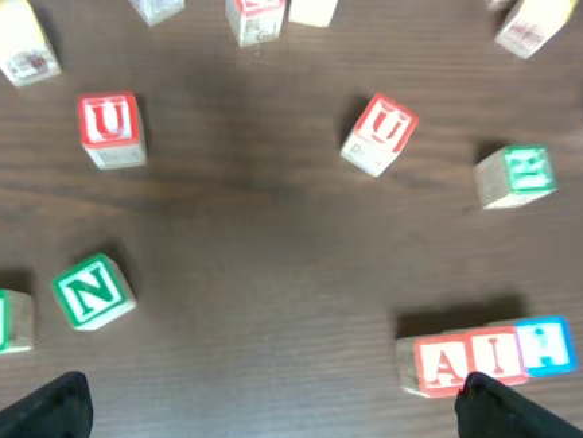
The red-edged block seen at [493, 342] stays where it is. Does the cube seen at [111, 120] need to be moved left or right to reach it? Return JSON.
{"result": "right"}

In the robot's view, is the cube seen at [111, 120] wider than 0.059 metres? Return JSON.
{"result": false}

is the cube seen at [111, 120] down or up from the red-edged block seen at [493, 342] in the frame
Return JSON.
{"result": "up"}

